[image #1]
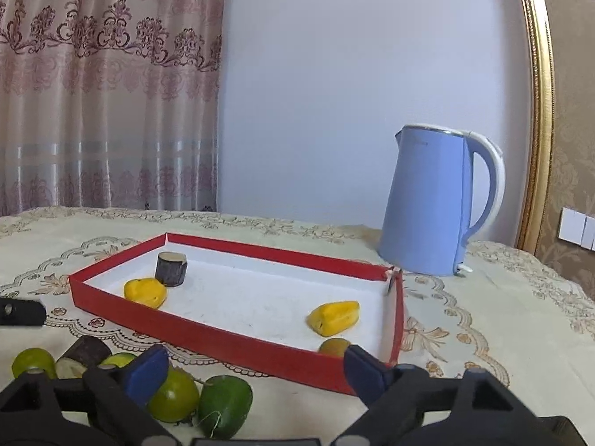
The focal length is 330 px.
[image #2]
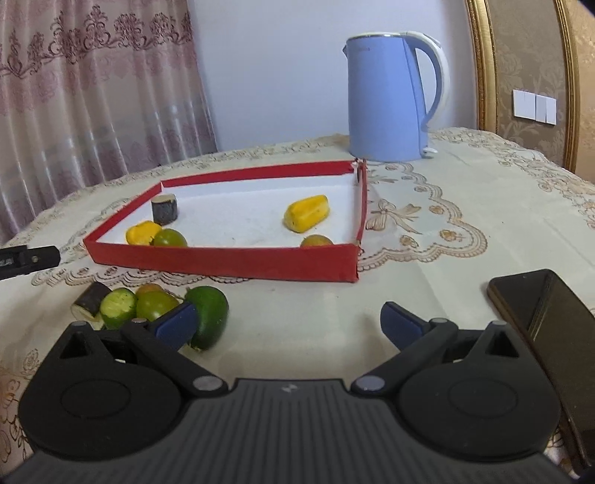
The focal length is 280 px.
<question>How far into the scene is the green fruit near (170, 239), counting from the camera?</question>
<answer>9.6 inches</answer>
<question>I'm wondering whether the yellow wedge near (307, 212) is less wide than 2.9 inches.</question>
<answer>yes</answer>
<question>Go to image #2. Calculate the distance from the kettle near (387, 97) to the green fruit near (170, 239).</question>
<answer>15.2 inches</answer>
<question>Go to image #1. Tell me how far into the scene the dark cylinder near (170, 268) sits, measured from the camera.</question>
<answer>14.0 inches</answer>
